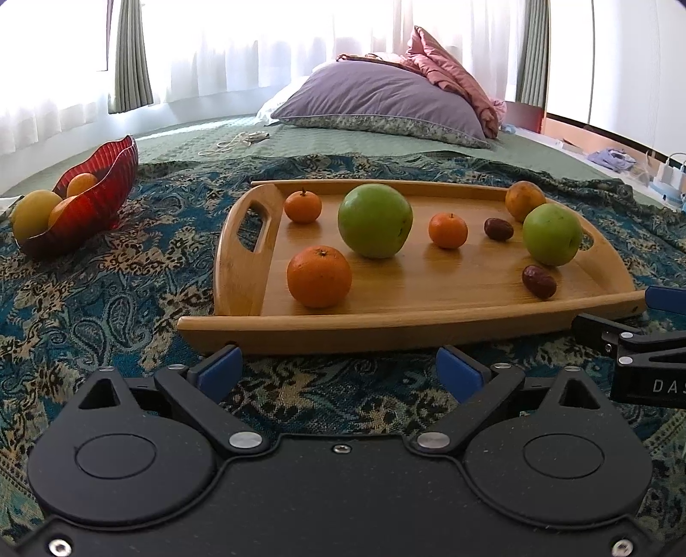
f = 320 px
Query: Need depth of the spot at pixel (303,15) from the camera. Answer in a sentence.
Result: Looking through the camera, the spot at pixel (303,15) is about 1192 mm away.
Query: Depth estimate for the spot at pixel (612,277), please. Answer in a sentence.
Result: As far as I can tell, the spot at pixel (612,277) is 216 mm from the camera.
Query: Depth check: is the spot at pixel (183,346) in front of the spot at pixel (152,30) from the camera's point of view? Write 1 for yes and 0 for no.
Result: 1
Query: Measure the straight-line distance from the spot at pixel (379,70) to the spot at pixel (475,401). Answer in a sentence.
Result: The spot at pixel (379,70) and the spot at pixel (475,401) sit about 1088 mm from each other.
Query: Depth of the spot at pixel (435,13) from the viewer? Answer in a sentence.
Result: The spot at pixel (435,13) sits 1206 mm from the camera.
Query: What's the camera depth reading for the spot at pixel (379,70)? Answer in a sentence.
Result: Relative to the camera, the spot at pixel (379,70) sits at a depth of 905 mm.
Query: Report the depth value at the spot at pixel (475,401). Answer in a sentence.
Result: Relative to the camera, the spot at pixel (475,401) sits at a depth of 74 mm.
